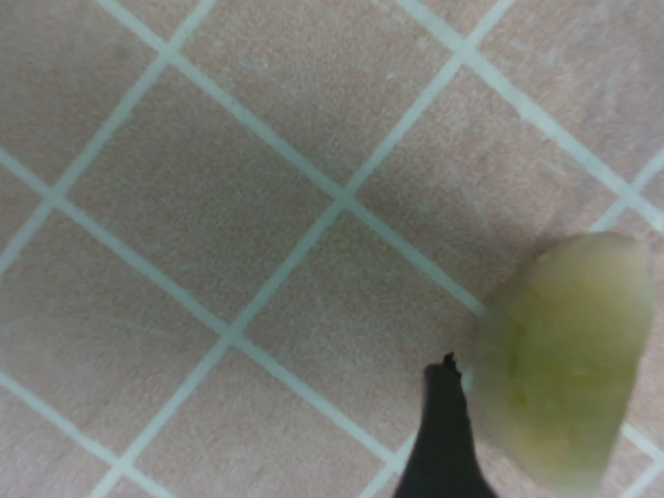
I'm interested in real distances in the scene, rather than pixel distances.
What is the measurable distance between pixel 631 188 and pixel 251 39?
8.8 centimetres

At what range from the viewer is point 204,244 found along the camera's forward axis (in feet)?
0.444

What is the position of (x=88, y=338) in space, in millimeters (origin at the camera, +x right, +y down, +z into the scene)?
(-53, 20, 138)

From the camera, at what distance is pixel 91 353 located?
138 millimetres

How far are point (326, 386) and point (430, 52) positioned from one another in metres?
0.076

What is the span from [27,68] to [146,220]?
0.128ft

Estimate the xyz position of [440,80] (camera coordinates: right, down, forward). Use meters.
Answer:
(0.023, -0.036, 0.134)

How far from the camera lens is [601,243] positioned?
0.441ft

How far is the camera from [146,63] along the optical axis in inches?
5.16

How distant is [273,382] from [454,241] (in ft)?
0.167

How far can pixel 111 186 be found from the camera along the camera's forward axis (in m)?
0.134

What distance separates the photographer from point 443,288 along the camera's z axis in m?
0.139

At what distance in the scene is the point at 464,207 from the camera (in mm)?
137

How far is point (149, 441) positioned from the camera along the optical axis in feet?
0.466

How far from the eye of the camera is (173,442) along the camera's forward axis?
0.142 metres

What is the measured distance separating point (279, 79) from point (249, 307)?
0.161 ft

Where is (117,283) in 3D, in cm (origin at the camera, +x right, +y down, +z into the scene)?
(-4.6, 0.7, 13.6)
